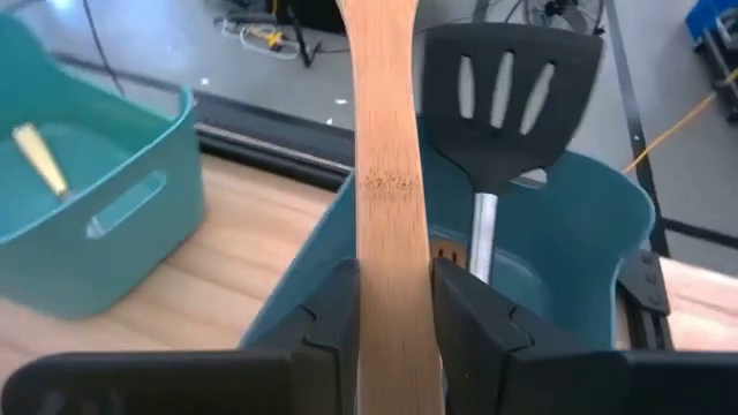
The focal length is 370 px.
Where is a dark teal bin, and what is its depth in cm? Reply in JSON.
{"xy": [572, 224], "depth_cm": 28.8}
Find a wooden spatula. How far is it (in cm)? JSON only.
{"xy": [400, 391], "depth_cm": 9.1}
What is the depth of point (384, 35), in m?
0.121
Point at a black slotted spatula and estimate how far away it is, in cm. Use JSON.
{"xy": [496, 153], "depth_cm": 27.0}
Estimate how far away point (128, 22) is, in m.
2.267
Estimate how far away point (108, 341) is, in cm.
27.6
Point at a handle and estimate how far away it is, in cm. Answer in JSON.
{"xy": [27, 136], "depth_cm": 38.2}
